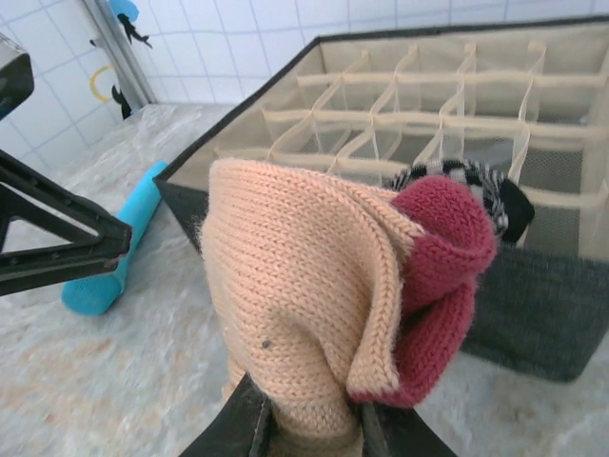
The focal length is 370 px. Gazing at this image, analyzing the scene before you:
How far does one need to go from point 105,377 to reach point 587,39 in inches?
20.50

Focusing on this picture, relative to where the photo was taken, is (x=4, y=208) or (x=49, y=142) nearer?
(x=4, y=208)

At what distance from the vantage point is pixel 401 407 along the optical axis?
6.3 centimetres

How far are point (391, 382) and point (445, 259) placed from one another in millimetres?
22

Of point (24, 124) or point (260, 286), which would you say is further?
point (24, 124)

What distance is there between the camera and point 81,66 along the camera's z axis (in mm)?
695

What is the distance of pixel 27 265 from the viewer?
15.8cm

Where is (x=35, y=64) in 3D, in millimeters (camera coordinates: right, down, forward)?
(-468, -283, 632)

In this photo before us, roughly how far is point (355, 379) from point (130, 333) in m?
0.319

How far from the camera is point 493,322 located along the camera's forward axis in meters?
0.219

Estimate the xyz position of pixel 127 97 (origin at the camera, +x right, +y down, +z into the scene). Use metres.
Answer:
(-0.384, -0.278, 0.782)

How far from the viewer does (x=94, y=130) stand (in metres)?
0.739

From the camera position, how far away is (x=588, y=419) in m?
0.209

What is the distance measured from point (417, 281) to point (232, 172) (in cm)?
4.2

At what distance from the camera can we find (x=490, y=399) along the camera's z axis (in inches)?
8.94

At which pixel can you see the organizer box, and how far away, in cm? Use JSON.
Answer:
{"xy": [534, 294], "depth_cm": 18.5}

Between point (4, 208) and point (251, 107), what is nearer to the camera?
point (4, 208)

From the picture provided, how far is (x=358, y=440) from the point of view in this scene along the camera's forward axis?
73mm

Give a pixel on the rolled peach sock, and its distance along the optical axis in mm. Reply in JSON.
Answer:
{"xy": [304, 286], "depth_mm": 62}
